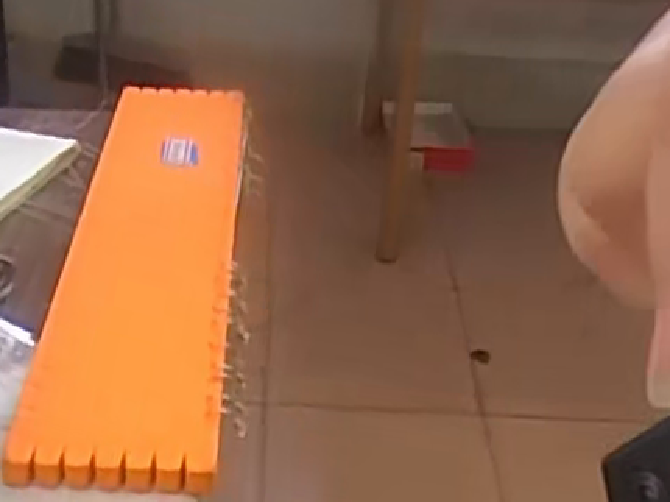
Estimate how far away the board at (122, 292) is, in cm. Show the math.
Edge pixels: (143, 89), (110, 490)
Physical span ≈ 20.8 cm
Span in pixels = √((143 − 110)² + (490 − 89)²) = 402 px
Focal length ≈ 1030 px
Distance = focal length × physical span / span in pixels = 1030 × 20.8 / 402 = 53.3 cm
